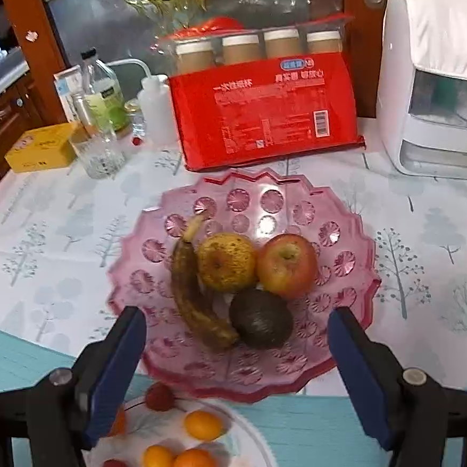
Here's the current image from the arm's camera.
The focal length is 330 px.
Q: To narrow the gap between the brown banana seen at (196, 306) and the red apple seen at (286, 266) by nudging only the red apple seen at (286, 266), which side of the red apple seen at (286, 266) do you touch, left or right, in the camera's view?
A: right
Q: Which side of the red apple seen at (286, 266), left or right in the camera view, faces away from the brown banana seen at (196, 306)?
A: right
